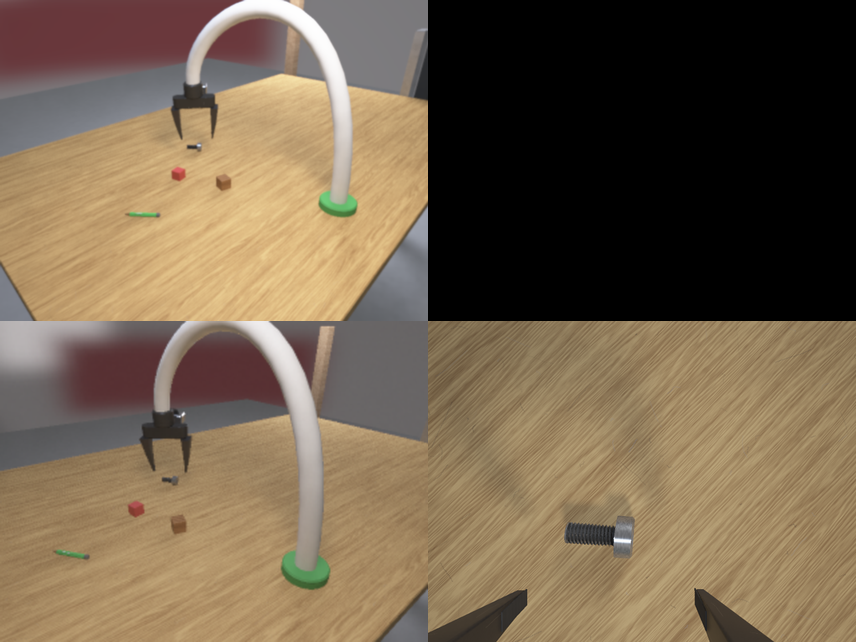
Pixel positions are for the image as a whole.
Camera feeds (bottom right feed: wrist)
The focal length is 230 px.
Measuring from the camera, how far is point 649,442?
7.62 inches

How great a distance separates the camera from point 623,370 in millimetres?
197

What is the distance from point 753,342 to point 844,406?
0.308 ft

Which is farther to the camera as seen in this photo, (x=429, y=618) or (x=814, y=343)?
(x=814, y=343)

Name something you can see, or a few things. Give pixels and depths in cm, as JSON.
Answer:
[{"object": "bolt", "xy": [604, 536], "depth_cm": 16.8}]

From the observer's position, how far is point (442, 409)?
0.19 m

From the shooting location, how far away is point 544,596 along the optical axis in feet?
0.60

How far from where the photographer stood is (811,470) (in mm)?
195

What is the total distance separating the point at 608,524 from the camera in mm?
189

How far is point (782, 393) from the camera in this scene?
0.20 metres

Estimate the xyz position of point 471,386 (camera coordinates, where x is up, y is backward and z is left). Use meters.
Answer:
(0.078, -0.193, 0.140)

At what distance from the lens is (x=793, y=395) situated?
0.652 feet

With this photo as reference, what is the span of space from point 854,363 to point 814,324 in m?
0.05

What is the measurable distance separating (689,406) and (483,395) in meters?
0.17

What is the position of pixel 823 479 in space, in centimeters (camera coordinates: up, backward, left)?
(0.2, -19.5, -15.1)

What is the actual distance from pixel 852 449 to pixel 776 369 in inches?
3.62
